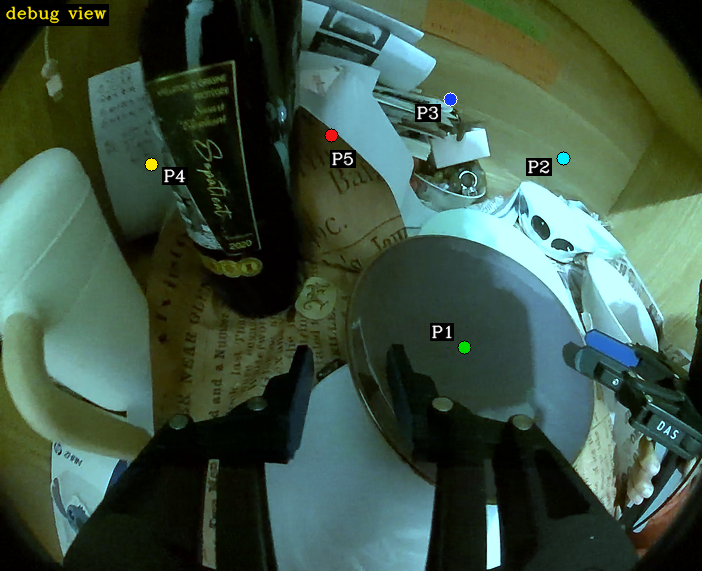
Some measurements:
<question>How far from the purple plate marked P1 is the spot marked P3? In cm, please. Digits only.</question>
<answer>29.3</answer>
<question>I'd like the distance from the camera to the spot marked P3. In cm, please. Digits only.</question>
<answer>26.1</answer>
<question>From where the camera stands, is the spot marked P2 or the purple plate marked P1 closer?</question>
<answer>purple plate marked P1</answer>
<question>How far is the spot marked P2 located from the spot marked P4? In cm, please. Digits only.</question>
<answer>53.5</answer>
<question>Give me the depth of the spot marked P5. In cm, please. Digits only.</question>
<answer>13.8</answer>
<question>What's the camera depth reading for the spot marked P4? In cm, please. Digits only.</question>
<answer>13.7</answer>
